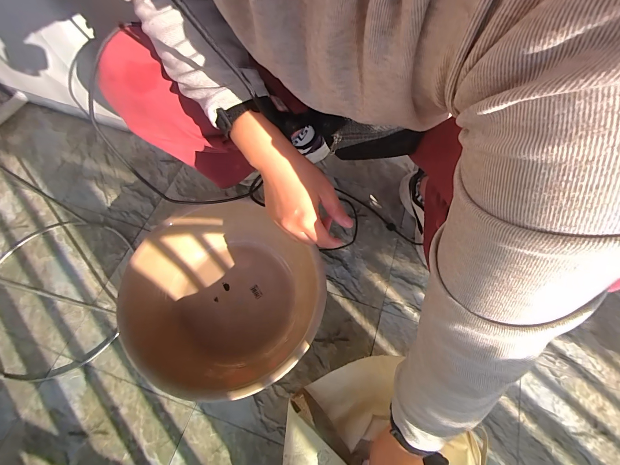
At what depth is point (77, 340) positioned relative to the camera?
588mm

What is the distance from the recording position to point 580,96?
101 mm

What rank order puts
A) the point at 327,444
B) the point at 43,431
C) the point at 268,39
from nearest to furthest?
the point at 268,39
the point at 327,444
the point at 43,431

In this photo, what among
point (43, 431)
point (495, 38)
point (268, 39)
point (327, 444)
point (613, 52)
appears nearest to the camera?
point (613, 52)

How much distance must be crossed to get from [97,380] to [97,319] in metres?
0.119

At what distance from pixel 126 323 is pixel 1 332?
322mm

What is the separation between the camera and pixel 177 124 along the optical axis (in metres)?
0.401

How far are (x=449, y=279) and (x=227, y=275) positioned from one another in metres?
0.533

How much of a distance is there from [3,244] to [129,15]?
59.7cm

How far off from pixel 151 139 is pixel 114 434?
52.2 cm

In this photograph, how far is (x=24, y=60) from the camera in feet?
2.115

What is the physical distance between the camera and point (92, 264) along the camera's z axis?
0.651 metres

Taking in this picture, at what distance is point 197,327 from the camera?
23.27 inches

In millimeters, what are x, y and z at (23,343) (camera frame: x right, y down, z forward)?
(-577, 224, 586)

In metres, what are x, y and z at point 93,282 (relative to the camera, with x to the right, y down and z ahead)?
(-0.475, 0.110, 0.639)

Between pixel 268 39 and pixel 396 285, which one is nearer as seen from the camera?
pixel 268 39

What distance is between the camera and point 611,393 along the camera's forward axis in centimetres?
57.5

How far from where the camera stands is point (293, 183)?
318 mm

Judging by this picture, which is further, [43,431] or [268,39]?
[43,431]

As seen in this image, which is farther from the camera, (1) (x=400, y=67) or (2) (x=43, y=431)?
(2) (x=43, y=431)

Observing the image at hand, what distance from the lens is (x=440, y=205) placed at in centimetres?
52.4

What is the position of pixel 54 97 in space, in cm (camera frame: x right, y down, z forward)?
(-65.2, -34.4, 74.2)

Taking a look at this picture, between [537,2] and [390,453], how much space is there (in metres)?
0.525
